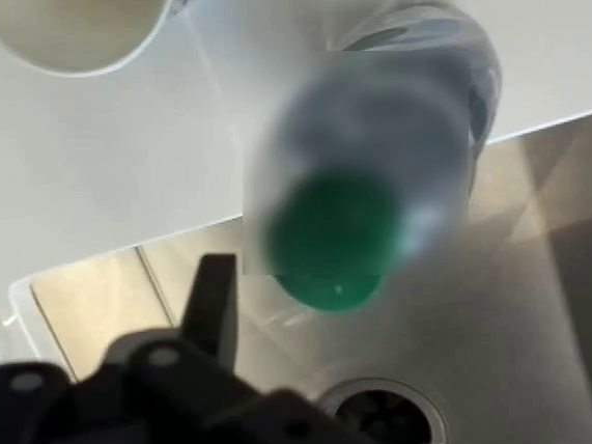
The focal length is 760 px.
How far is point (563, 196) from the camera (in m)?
0.56
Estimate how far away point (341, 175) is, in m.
0.18
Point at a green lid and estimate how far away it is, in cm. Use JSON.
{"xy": [334, 229], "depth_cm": 17.3}
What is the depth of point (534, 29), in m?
0.36
